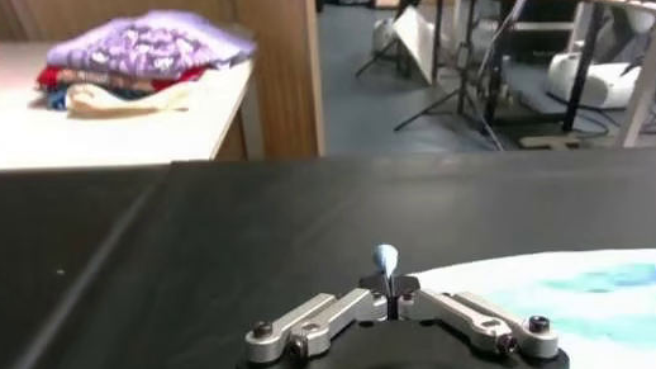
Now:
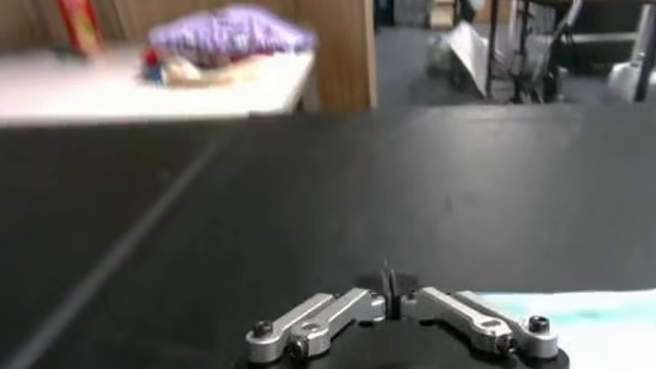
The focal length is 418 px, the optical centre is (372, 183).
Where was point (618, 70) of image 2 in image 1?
[557, 62]
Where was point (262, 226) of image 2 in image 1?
[185, 361]
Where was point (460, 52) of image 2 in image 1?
[406, 41]
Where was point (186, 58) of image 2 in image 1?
[96, 84]
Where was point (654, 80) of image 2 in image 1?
[590, 73]
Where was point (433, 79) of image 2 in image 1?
[380, 63]
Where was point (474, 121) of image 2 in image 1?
[428, 177]
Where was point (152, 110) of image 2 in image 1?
[53, 156]
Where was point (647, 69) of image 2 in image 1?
[585, 64]
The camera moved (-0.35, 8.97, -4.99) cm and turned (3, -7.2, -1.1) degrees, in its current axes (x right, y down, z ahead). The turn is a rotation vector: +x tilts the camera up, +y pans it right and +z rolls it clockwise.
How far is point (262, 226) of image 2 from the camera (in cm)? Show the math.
In image 1: (185, 361)
Lens distortion: small
Without the rotation = (185, 361) rotated by (-3, 7.2, 1.1) degrees = (238, 375)
Parallax in y = 375 - 226 = 149 px
Pixels from centre = 375 - 183 = 192 px
Depth = (focal length * move down - pixels from centre * move ahead) / parallax = (418 * 8.97 - 192 * (-4.99)) / 149 = (3749.46 - (-958.08)) / 149 = 4707.54 / 149 = 31.6 cm
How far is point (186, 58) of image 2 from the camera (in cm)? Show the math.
In image 1: (96, 84)
Lens distortion: small
Without the rotation = (96, 84) rotated by (-3, 7.2, 1.1) degrees = (170, 108)
Parallax in y = 108 - 58 = 50 px
Pixels from centre = 108 - 183 = -75 px
Depth = (focal length * move down - pixels from centre * move ahead) / parallax = (418 * 8.97 - (-75) * (-4.99)) / 50 = (3749.46 - 374.25) / 50 = 3375.21 / 50 = 67.5 cm
